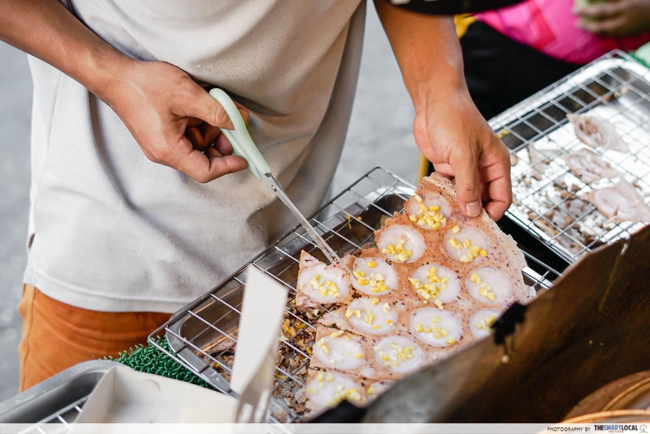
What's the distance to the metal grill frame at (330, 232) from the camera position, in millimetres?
The depth is 953 mm.
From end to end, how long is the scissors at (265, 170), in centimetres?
Looks like 23.1 cm.
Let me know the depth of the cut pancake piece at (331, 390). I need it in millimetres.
798 mm.
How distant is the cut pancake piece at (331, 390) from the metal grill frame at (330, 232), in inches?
Around 8.2 in, point to point.
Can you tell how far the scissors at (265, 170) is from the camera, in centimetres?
88.7 cm from the camera.
